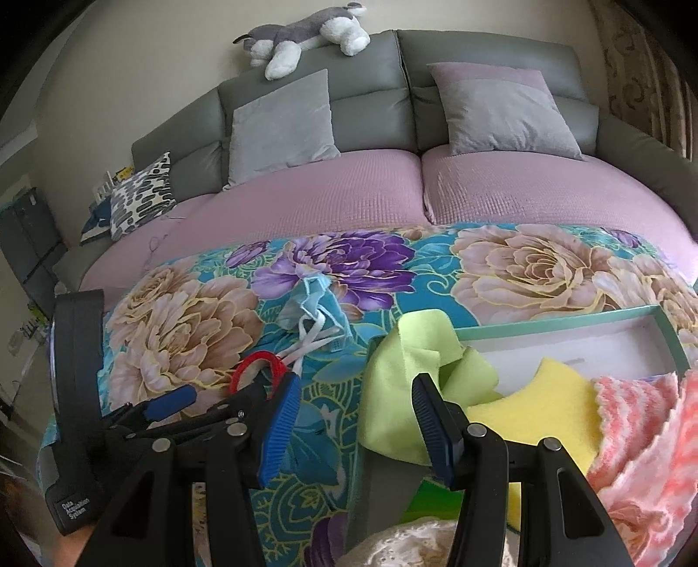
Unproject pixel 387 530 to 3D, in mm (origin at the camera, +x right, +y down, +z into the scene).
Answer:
(15, 96, 86)

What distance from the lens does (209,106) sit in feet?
2.75

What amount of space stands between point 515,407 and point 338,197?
0.47 meters

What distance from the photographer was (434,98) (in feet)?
2.12

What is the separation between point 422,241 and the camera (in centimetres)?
31.1

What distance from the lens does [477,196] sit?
39.7 centimetres

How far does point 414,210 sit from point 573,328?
1.117 feet

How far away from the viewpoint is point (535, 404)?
0.10 m

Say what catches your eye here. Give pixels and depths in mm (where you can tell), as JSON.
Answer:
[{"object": "pink knitted cloth", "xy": [645, 428]}, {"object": "plush dog", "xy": [301, 32]}, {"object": "lime-green cloth", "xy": [390, 400], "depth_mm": 146}, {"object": "teal-rimmed box", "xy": [567, 325], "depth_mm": 161}, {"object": "yellow sponge", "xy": [545, 405], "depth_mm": 102}, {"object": "grey sofa", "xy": [371, 114], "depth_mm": 715}]

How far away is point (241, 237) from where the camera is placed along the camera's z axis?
1.497 feet

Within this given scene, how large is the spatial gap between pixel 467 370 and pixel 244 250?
379mm

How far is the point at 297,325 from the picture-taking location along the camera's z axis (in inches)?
10.14

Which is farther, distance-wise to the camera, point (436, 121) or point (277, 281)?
point (436, 121)

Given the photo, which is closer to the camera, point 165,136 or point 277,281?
point 277,281

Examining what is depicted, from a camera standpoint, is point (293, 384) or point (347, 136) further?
point (347, 136)

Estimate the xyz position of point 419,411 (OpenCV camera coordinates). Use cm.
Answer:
(2.7, 4.3, 10.3)

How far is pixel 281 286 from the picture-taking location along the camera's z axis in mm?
312

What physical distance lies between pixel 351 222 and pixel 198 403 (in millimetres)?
331
